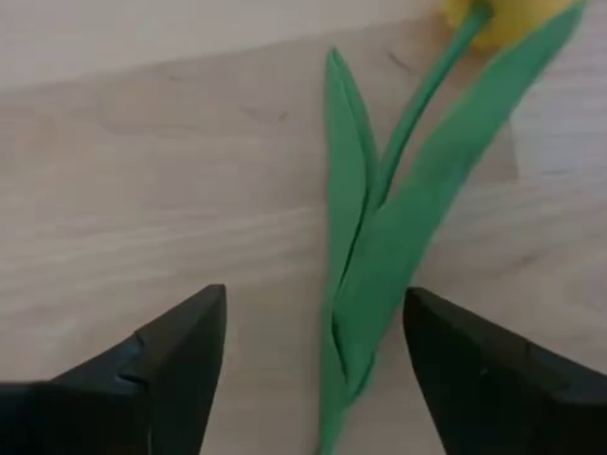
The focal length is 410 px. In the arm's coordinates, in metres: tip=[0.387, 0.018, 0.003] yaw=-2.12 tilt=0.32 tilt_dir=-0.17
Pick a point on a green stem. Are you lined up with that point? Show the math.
Green stem: pixel (386, 164)
Where the gripper would land: (320, 289)
Offset right in the image ≈ 0.019 m
Offset up in the image ≈ 0.036 m
Image right, in the arm's axes = (cos(yaw), sin(yaw)) = (cos(-2.12), sin(-2.12)) = (-0.522, -0.853)
Image up, in the arm's axes = (-sin(yaw), cos(yaw)) = (0.853, -0.522)
Move = offset right * image right + offset up * image up = 0.019 * (-0.522, -0.853) + 0.036 * (0.853, -0.522) = (0.021, -0.035) m
New position = tip + move = (0.387, 0.018) + (0.021, -0.035) = (0.408, -0.017) m
Length of the move = sqrt(0.021^2 + (-0.035)^2) = 0.041 m
Lined up (within 0.02 m)? 0.041 >= 0.02, so no
